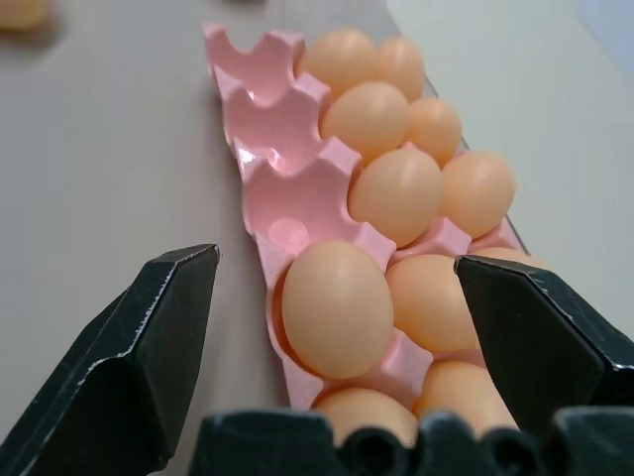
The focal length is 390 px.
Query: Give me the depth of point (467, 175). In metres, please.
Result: 0.194 metres
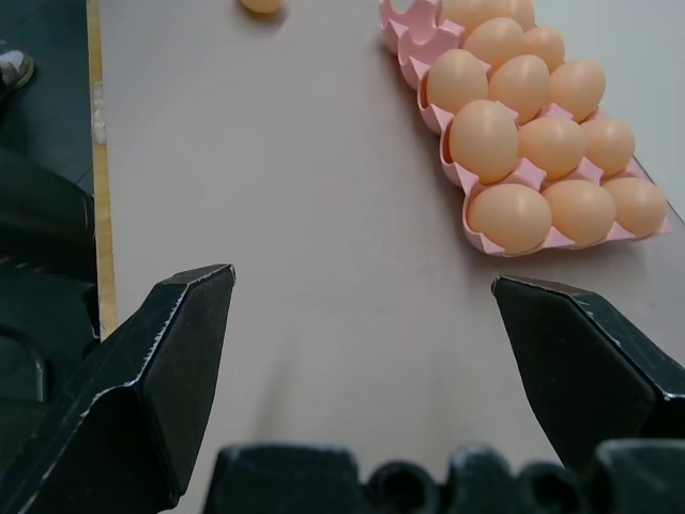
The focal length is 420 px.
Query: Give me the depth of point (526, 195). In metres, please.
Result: 0.227 metres
